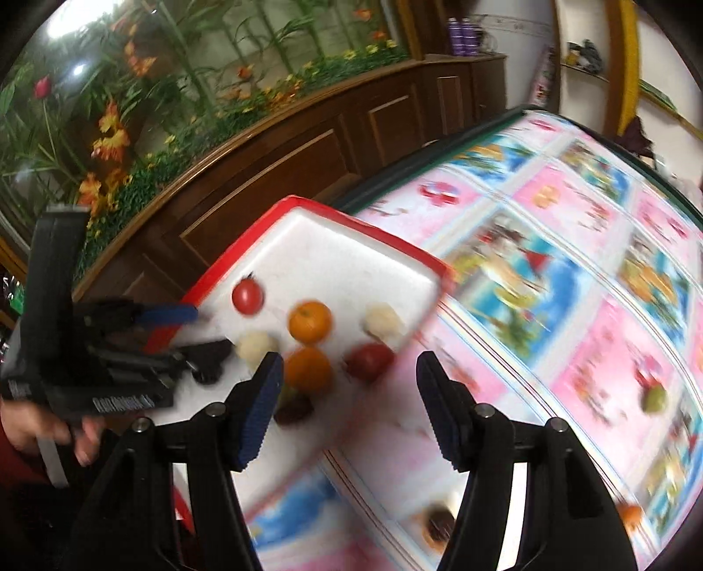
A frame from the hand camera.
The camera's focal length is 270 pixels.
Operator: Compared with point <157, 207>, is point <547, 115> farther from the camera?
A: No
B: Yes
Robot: A
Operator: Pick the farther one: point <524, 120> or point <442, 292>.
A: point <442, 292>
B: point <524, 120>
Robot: B
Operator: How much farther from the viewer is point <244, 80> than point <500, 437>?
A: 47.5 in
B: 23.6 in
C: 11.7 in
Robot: B
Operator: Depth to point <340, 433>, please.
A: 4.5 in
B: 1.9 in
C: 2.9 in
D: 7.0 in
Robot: D
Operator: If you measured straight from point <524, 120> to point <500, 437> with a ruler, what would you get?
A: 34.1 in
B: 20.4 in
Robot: B
